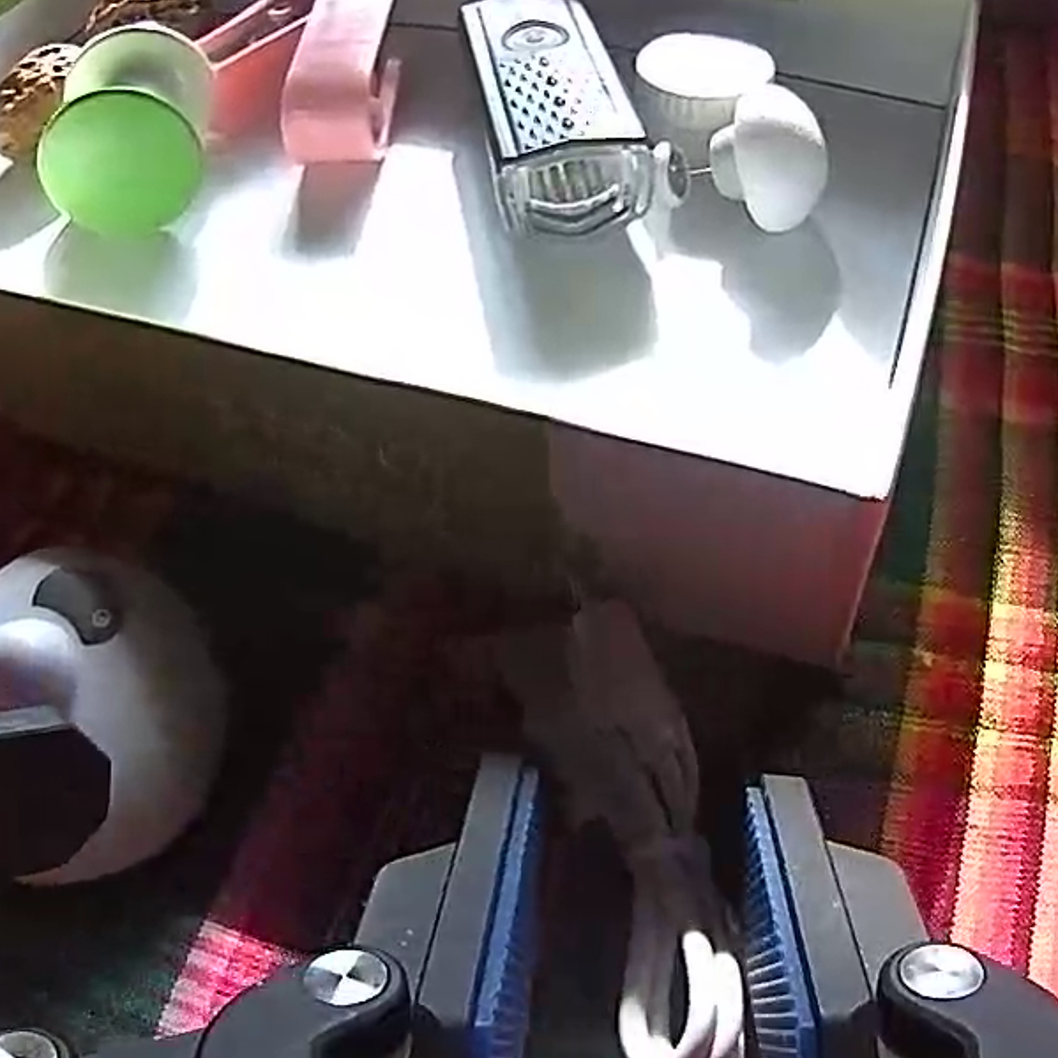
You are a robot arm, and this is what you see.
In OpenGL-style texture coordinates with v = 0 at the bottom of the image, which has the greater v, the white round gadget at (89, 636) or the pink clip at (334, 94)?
The pink clip
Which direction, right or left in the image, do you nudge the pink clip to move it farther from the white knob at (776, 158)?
Left
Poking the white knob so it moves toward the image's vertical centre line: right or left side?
Right
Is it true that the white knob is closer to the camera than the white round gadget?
No
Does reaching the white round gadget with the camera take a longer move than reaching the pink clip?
No
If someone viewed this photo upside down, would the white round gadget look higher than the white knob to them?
Yes
